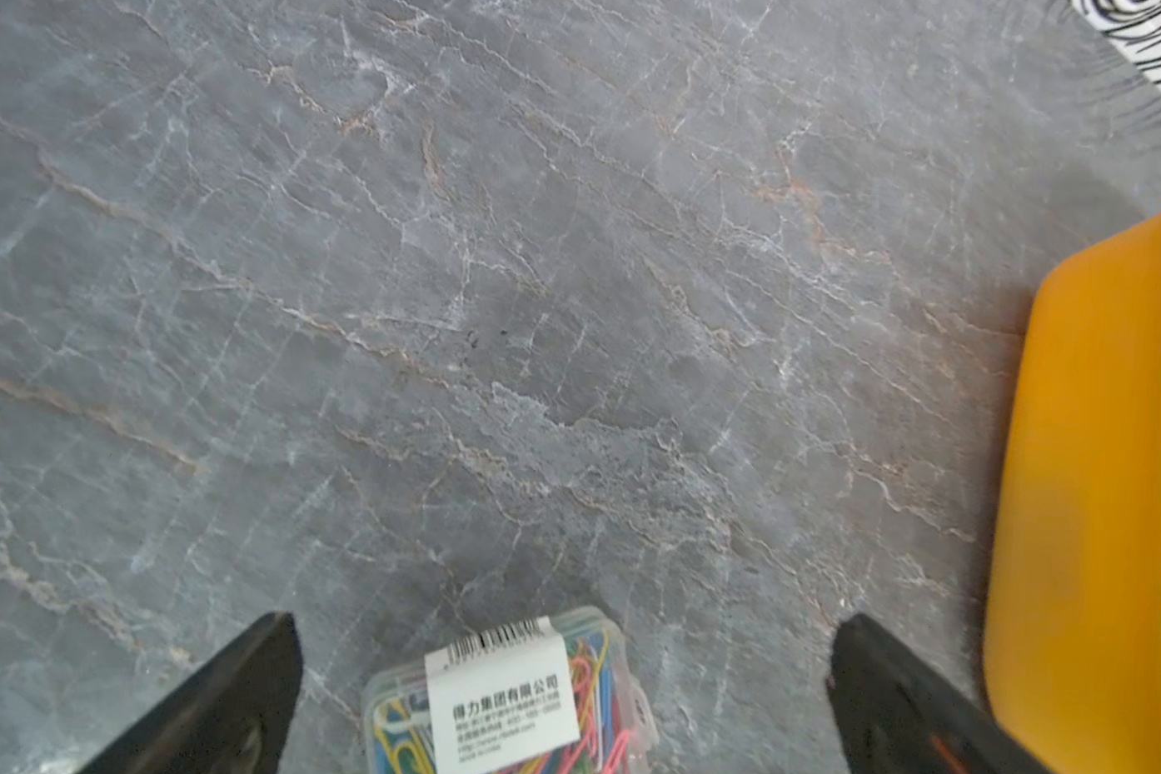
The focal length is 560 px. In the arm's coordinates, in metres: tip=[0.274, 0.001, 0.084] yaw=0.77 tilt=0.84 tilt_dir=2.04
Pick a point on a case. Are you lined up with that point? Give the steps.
Case: pixel (507, 710)
Where the gripper would land if lowered vertically: (484, 581)
Gap right in the picture ≈ 0.003 m
Gap up in the picture ≈ -0.025 m
Picture right, in the arm's axes = (cos(yaw), sin(yaw)) = (cos(0.77), sin(0.77)) = (0.718, 0.696)
Picture up, in the arm's axes = (-sin(yaw), cos(yaw)) = (-0.696, 0.718)
Move = gap right · picture right + gap up · picture up = 0.003 · (0.718, 0.696) + (-0.025) · (-0.696, 0.718) = (0.020, -0.016) m
New position = tip + move = (0.274, 0.001) + (0.020, -0.016) = (0.294, -0.015) m
Length of the move = √(0.020² + (-0.016)²) = 0.026 m
Lined up (within 0.02 m)? 0.026 ≥ 0.02, so no
